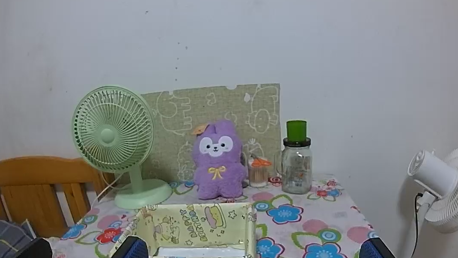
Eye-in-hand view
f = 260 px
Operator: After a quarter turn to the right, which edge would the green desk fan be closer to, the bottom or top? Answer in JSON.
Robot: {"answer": "top"}
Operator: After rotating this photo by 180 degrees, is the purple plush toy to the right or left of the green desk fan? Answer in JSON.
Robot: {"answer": "left"}
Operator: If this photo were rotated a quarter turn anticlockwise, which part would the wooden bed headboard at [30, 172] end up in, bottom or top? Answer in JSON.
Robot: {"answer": "bottom"}
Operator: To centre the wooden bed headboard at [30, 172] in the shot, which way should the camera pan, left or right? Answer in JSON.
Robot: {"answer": "left"}
